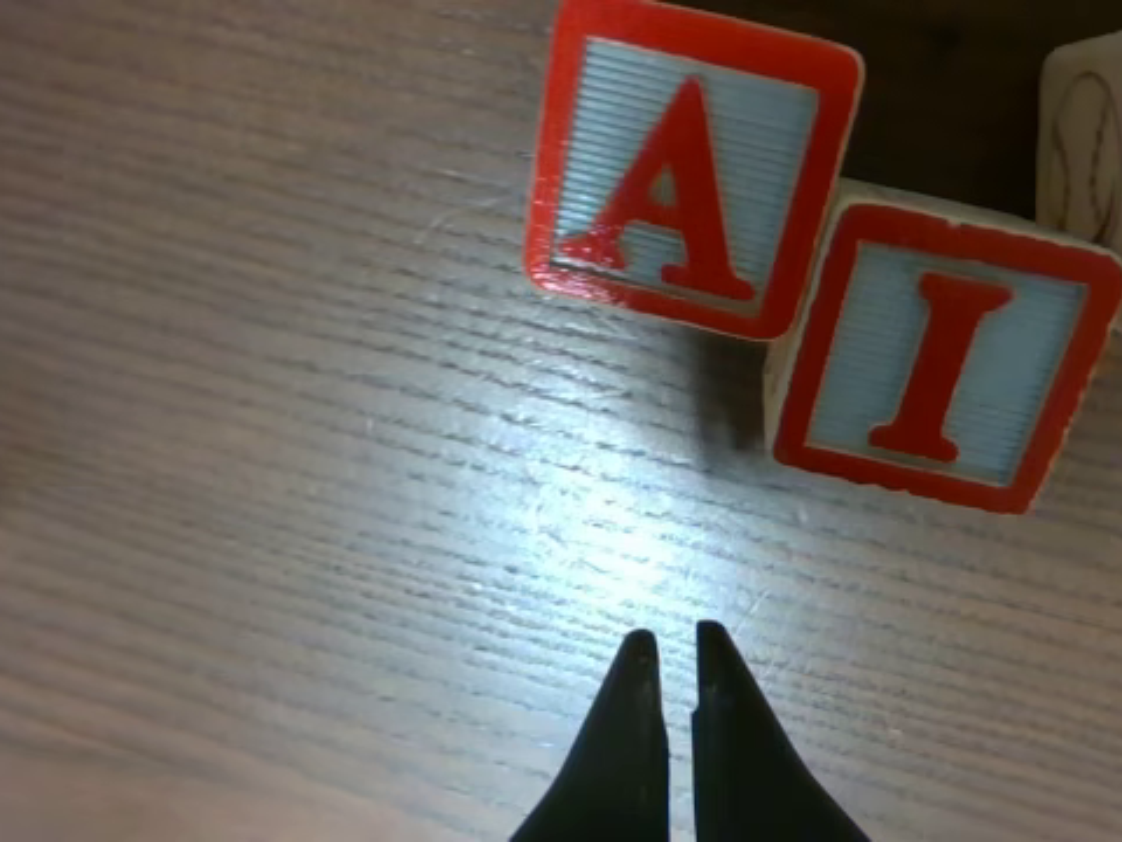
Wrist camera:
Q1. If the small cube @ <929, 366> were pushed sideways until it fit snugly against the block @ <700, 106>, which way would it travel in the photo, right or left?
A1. left

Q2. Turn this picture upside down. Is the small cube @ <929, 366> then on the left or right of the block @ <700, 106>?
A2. left

